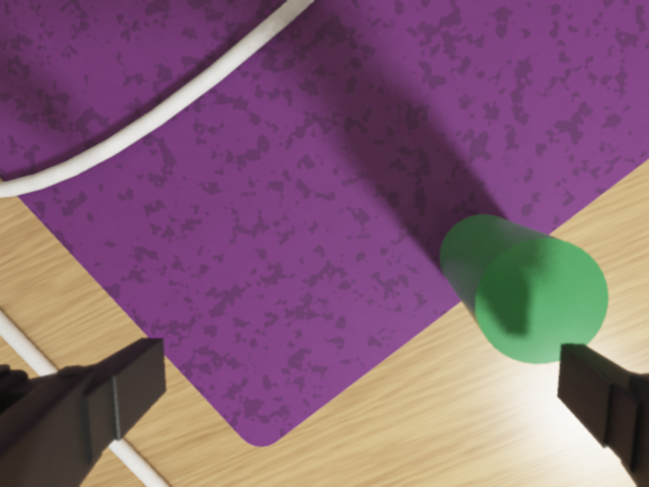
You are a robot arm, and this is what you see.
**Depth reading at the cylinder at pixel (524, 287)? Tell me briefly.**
Roughly 118 millimeters.

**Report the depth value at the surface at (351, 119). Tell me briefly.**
185 millimeters from the camera.

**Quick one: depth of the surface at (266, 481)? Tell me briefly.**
The camera is 220 millimeters from the surface at (266, 481).

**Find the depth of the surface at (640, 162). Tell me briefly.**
I'd say 173 millimeters.

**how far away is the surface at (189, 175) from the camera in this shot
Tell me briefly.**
Its depth is about 198 millimeters.

